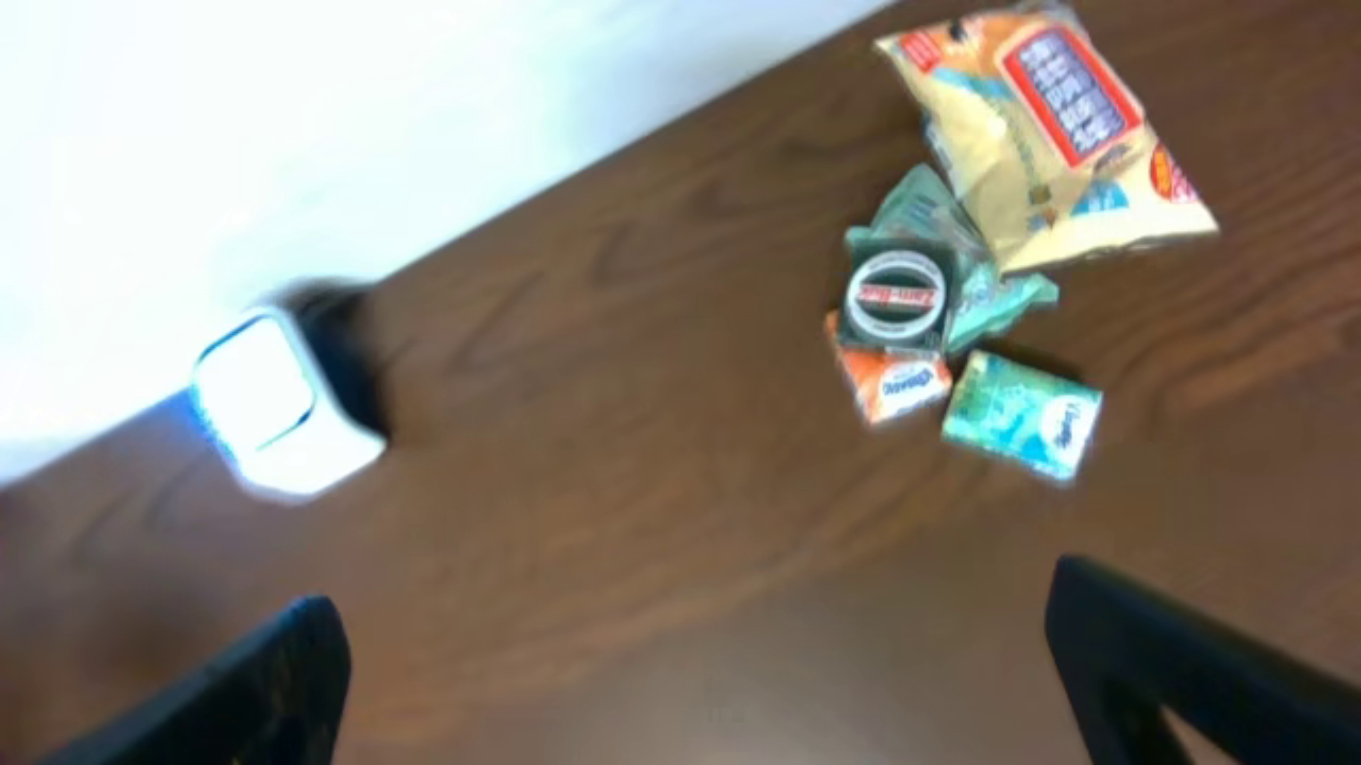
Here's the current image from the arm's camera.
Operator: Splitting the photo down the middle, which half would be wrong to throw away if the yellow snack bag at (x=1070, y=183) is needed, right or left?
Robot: right
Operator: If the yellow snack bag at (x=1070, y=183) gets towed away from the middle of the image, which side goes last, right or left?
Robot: left
